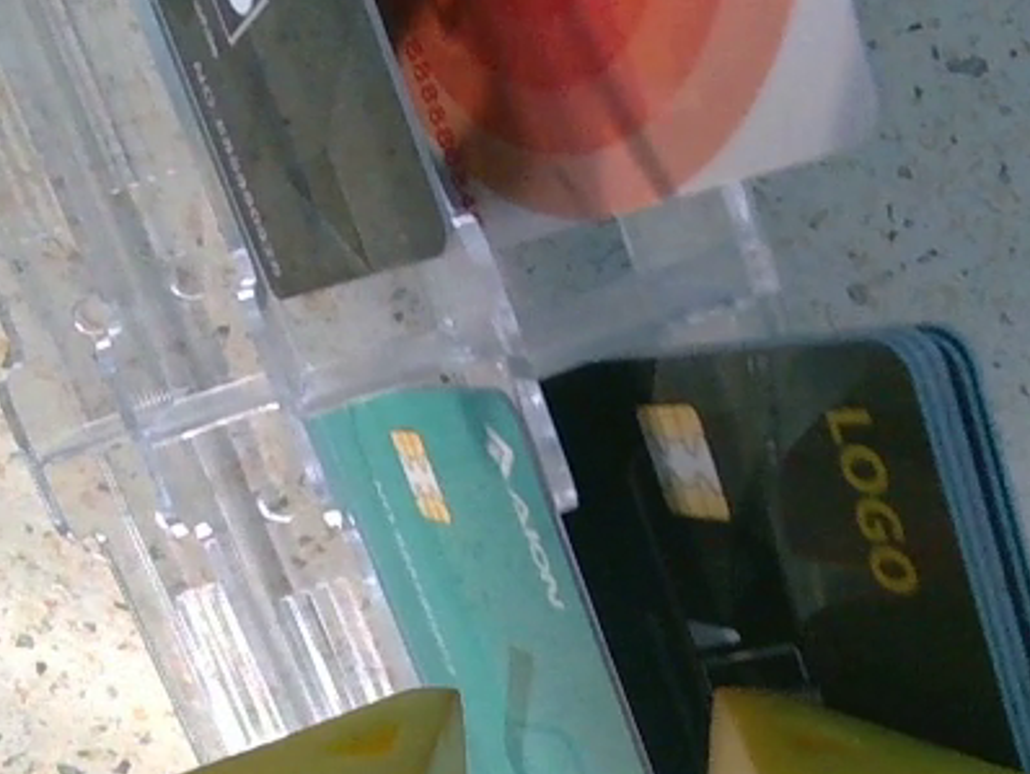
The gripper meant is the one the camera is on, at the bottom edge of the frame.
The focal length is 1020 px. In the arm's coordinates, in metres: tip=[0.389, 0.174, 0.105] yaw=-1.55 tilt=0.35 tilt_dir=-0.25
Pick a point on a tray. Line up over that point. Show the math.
Tray: at (29, 275)
Spot straight below the gripper: (585, 727)
Error right in the picture ≈ -0.087 m
Error up in the picture ≈ 0.040 m
Picture right, in the arm's axes = (cos(yaw), sin(yaw)) = (cos(-1.55), sin(-1.55)) = (0.021, -1.000)
Picture up, in the arm's axes = (-sin(yaw), cos(yaw)) = (1.000, 0.021)
Move = error right × picture right + error up × picture up = -0.087 × (0.021, -1.000) + 0.040 × (1.000, 0.021) = (0.038, 0.088) m
Goal = tip + move = (0.389, 0.174) + (0.038, 0.088) = (0.427, 0.262) m
Distance to move = √(0.038² + 0.088²) = 0.096 m
Lined up before moving (within 0.02 m)? 0.096 ≥ 0.02, so no
